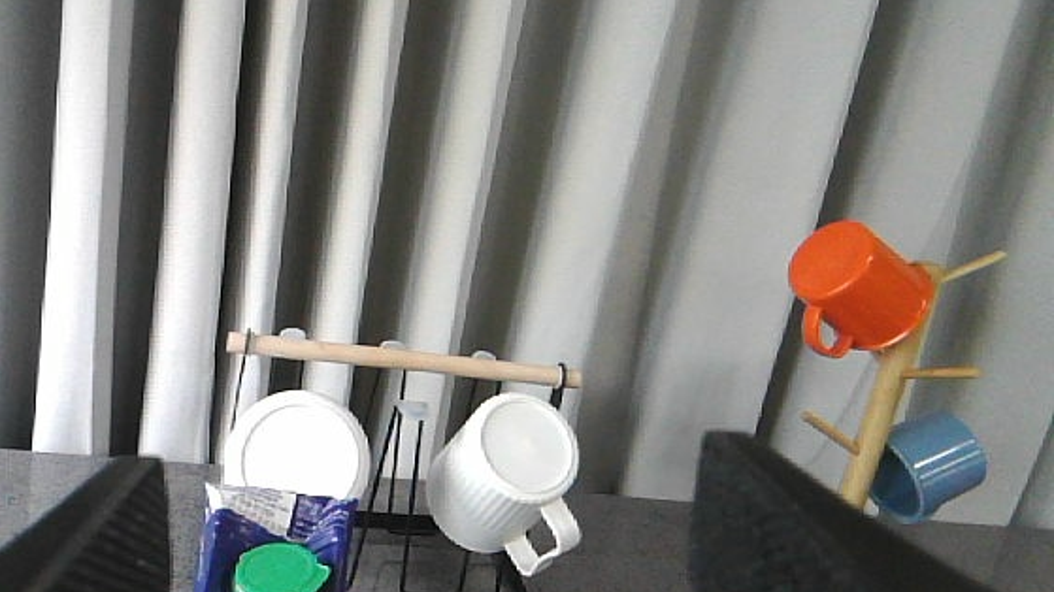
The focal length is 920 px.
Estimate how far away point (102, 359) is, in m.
0.75
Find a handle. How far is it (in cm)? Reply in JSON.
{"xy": [528, 562], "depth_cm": 63.7}
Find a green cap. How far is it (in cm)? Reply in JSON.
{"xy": [276, 575], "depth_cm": 34.8}
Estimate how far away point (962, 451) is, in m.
0.74
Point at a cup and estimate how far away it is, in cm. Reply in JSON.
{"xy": [502, 474], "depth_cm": 58.7}
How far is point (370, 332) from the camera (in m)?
0.81
